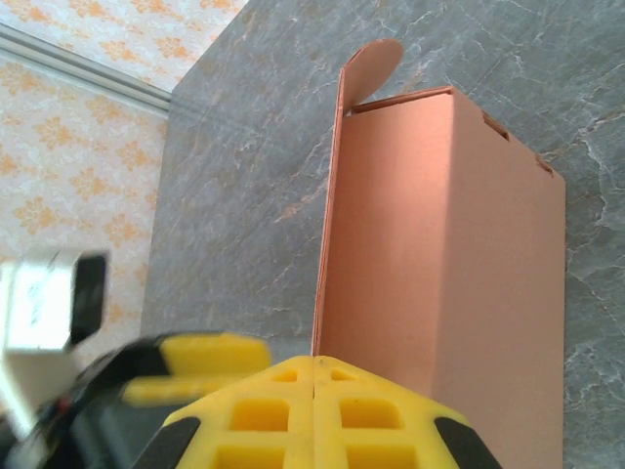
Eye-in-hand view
Along the optical axis, the spot at <194, 86> is offset behind the spot at <300, 130> by 25.1 cm.
